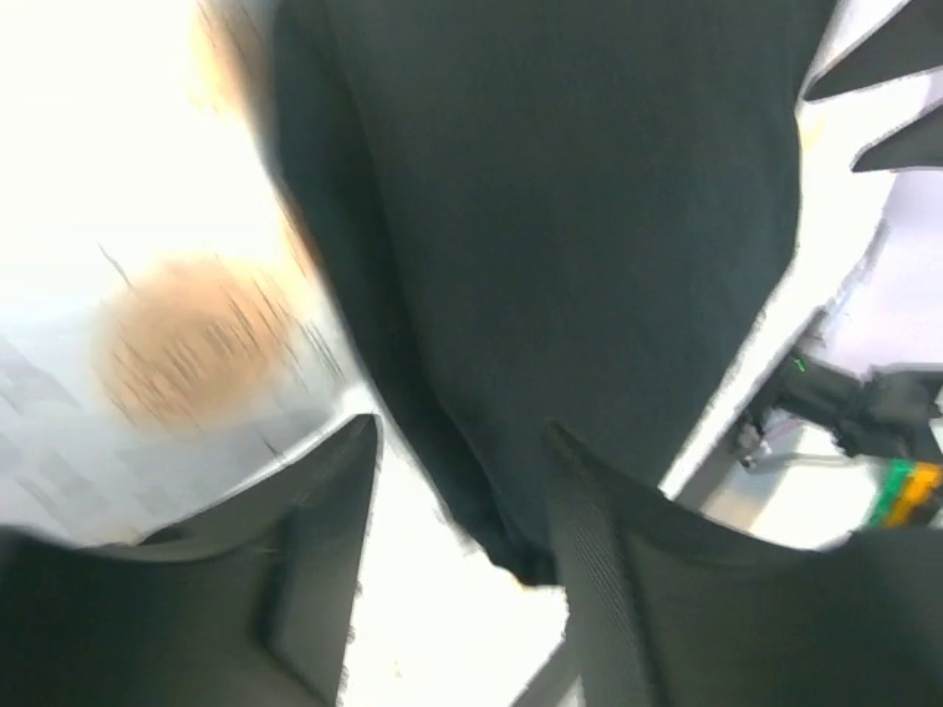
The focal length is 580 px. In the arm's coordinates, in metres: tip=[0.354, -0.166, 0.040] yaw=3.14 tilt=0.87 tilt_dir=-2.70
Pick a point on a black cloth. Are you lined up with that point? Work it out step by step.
Black cloth: at (545, 190)
Spot straight below the gripper: (410, 402)
Error right in the image ~ 0.047 m
Error up in the image ~ 0.051 m
Image right, in the arm's axes = (cos(yaw), sin(yaw)) = (cos(3.14), sin(3.14)) = (-1.000, 0.002)
Image up, in the arm's axes = (-sin(yaw), cos(yaw)) = (-0.002, -1.000)
Move = error right * image right + error up * image up = 0.047 * (-1.000, 0.002) + 0.051 * (-0.002, -1.000) = (-0.047, -0.051) m
Target = tip + move = (0.354, -0.166) + (-0.047, -0.051) = (0.307, -0.217) m
Distance to move = sqrt((-0.047)**2 + (-0.051)**2) = 0.069 m
Lined up (within 0.02 m)? 0.069 >= 0.02, so no
